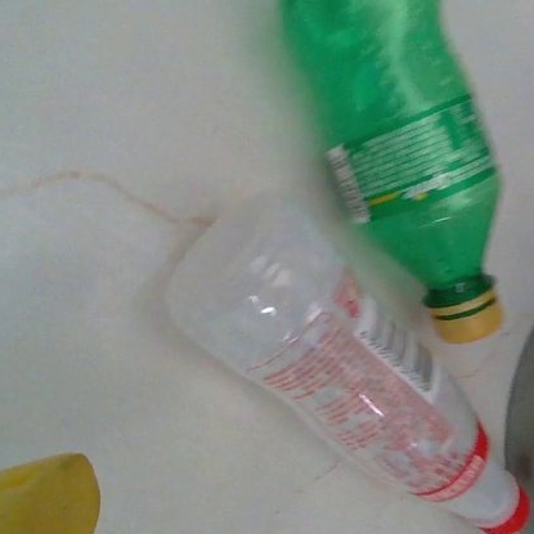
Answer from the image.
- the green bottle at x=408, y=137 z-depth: 176 millimetres
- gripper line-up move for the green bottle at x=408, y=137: 27 millimetres right, 44 millimetres up
